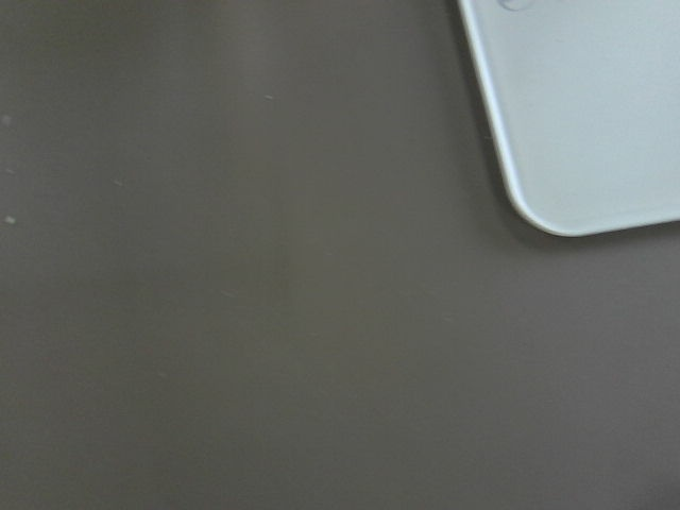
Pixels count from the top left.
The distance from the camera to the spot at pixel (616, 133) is 0.285 meters.
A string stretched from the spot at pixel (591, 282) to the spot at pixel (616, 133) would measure 0.088 meters.
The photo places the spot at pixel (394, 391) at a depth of 0.271 meters.
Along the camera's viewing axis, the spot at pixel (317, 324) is 0.276 meters out.
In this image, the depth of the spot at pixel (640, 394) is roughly 0.268 meters.
